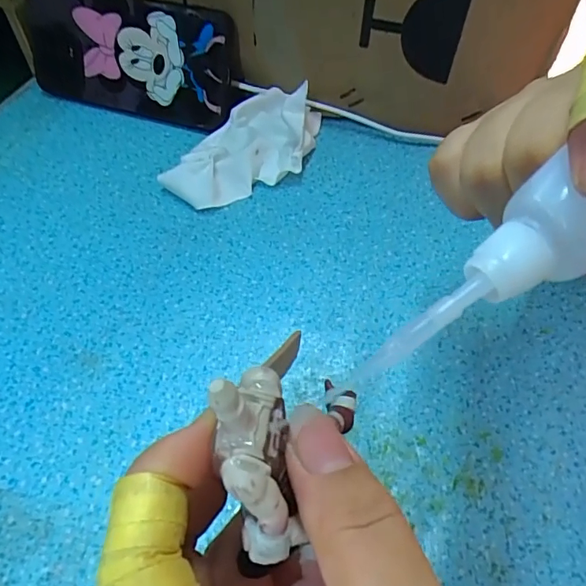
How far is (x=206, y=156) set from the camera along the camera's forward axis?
11.60 inches

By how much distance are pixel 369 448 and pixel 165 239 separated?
0.526 feet

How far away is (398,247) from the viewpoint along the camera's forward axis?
27.5cm

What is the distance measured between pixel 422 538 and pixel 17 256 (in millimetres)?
247

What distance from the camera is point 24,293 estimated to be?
25.1 centimetres

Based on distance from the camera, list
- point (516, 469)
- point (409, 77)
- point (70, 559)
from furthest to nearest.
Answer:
1. point (409, 77)
2. point (516, 469)
3. point (70, 559)

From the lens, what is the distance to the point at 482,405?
218 millimetres

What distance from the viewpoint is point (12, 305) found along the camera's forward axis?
0.810 ft

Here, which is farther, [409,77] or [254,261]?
[409,77]

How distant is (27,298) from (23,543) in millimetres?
120

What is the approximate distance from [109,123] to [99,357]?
7.82 inches

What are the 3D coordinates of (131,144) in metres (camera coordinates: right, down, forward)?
(-0.111, -0.102, 0.330)

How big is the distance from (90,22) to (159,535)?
344mm

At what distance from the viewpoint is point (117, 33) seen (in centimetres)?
32.3

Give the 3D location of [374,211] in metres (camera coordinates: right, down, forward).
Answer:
(0.050, -0.050, 0.293)

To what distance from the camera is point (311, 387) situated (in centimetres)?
22.1

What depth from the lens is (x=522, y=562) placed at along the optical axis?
0.179 m

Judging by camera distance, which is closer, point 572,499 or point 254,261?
point 572,499

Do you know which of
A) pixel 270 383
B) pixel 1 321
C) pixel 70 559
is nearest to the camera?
pixel 270 383

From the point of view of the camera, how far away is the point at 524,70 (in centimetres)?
27.8

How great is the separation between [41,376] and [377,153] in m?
0.244

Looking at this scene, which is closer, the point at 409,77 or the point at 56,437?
the point at 56,437

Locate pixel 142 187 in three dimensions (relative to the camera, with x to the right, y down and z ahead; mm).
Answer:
(-95, -66, 303)
